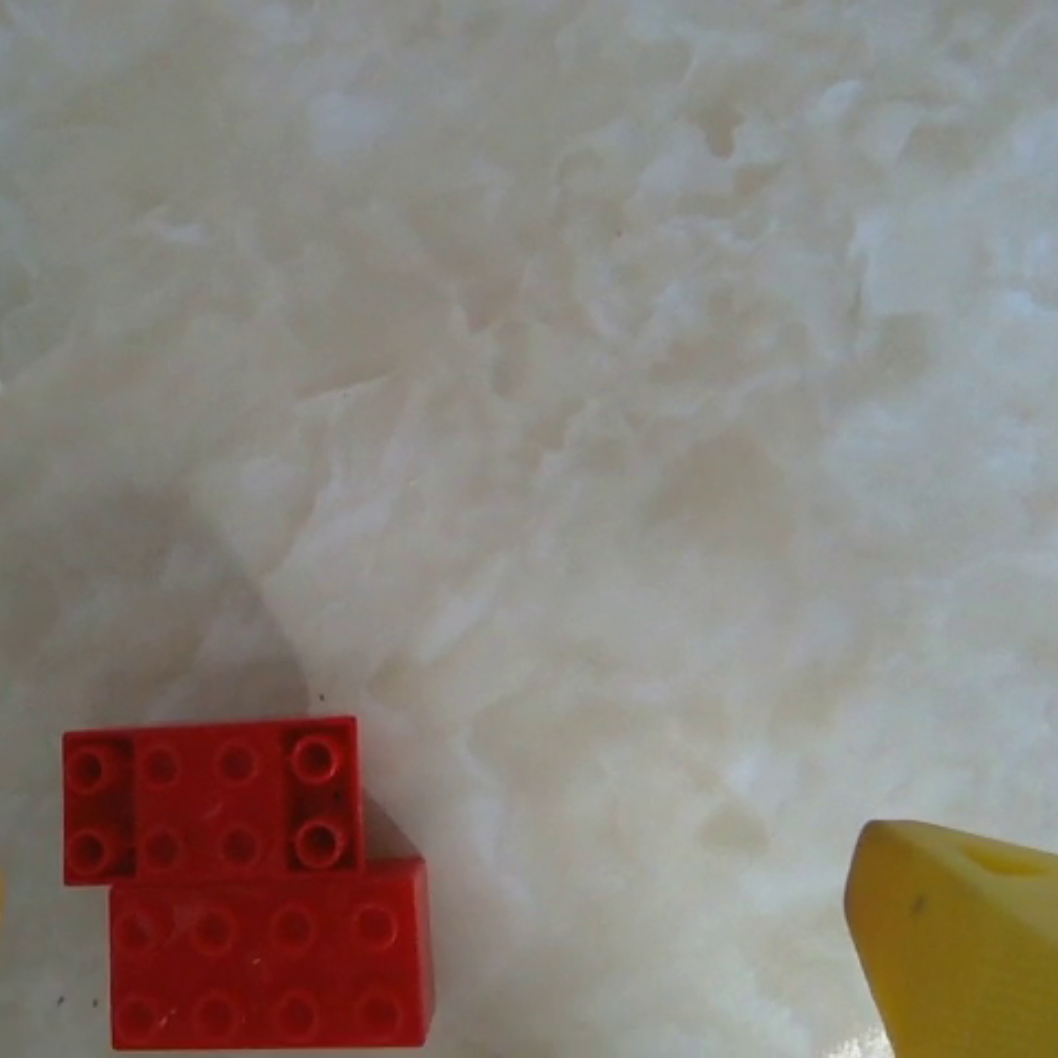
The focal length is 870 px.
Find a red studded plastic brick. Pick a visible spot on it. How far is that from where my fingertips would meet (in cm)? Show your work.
Where the fingertips would meet: pixel (425, 865), depth ≈ 9.3 cm
Red studded plastic brick: pixel (303, 959), depth ≈ 16.7 cm
Forward = object depth - fingertip depth = 16.7 - 9.3 = 7.4 cm
Right of the fingertips ≈ -2.3 cm
Down from the fingertips ≈ 4.6 cm
Total distance = √(forward² + right² + down²) = √(7.4² + (-2.3)² + 4.6²) = 9.0 cm
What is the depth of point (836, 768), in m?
0.179
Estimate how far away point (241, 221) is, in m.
0.216
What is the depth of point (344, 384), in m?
0.206
